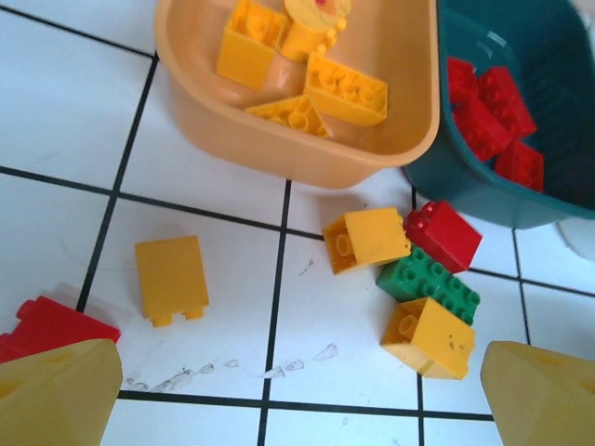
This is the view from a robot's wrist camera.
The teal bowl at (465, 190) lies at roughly 0.246 metres from the camera.
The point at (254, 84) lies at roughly 0.247 metres from the camera.
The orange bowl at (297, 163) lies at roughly 0.207 metres from the camera.
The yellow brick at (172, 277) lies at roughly 0.185 metres from the camera.
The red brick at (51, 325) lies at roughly 0.161 metres from the camera.
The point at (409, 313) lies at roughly 0.226 metres from the camera.
